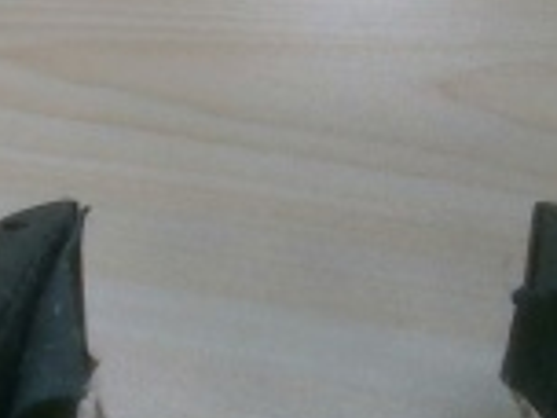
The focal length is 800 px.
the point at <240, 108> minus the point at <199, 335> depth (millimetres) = 27
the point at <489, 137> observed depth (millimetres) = 154
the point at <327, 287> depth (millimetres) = 140
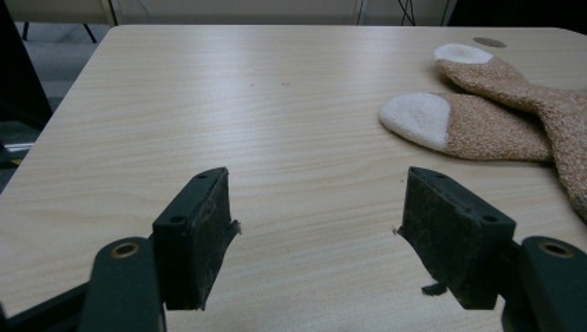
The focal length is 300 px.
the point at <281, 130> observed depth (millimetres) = 233
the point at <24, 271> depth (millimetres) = 131
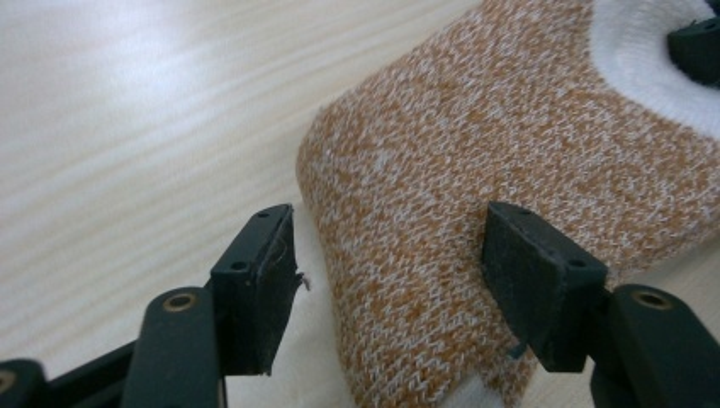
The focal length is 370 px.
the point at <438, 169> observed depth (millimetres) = 99
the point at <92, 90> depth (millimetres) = 183
